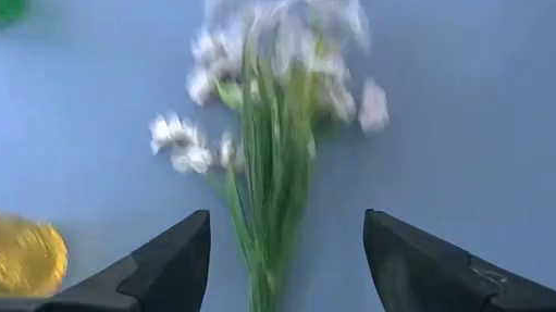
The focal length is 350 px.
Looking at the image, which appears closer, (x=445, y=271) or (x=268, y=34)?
(x=445, y=271)

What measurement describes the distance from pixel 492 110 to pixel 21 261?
352 millimetres

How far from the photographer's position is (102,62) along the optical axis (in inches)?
12.40

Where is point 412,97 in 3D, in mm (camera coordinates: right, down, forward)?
(104, -46, 281)

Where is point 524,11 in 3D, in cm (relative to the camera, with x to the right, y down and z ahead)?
(19.8, -11.6, 29.6)

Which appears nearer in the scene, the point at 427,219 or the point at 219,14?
the point at 427,219

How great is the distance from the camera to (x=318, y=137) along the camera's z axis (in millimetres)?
277

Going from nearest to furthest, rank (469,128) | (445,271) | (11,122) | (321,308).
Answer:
(445,271), (321,308), (469,128), (11,122)

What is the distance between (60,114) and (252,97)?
7.06 inches

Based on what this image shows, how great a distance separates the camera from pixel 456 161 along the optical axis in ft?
0.87

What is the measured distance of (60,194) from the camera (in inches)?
11.04

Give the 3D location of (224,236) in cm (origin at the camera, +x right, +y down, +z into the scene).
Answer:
(-4.0, 6.0, 26.0)

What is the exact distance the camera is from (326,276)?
0.25 m

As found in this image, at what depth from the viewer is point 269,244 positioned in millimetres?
248

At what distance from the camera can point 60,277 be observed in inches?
10.12

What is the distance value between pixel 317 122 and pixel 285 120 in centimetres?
3.1

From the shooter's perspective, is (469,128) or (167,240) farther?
(469,128)

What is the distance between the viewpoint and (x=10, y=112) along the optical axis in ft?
1.01

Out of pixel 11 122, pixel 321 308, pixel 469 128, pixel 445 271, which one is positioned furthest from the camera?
pixel 11 122

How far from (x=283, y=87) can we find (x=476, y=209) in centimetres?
16.2

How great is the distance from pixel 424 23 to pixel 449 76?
5.2 centimetres

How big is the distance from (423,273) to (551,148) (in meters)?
0.25

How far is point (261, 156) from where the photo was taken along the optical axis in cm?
25.6
